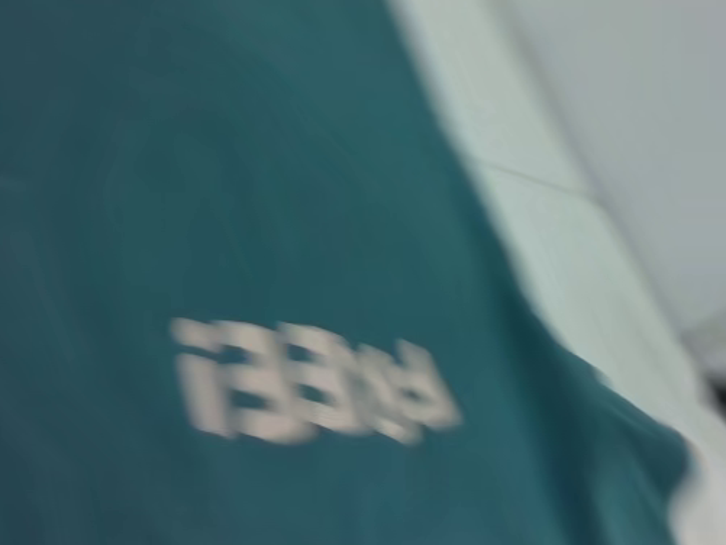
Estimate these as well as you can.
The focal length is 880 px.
1. How much more distant than pixel <83, 402> is the shirt at <158, 131>?
108mm
2. What depth would a depth sensor at the camera report for pixel <461, 61>?
781mm
3. How much distance separates the camera from pixel <105, 47>?
401mm
4. ok so pixel <423, 397> and pixel <351, 528>, which one is further away from the camera in this shot
Pixel <423, 397>
5. Estimate depth: pixel <199, 473>.
312mm
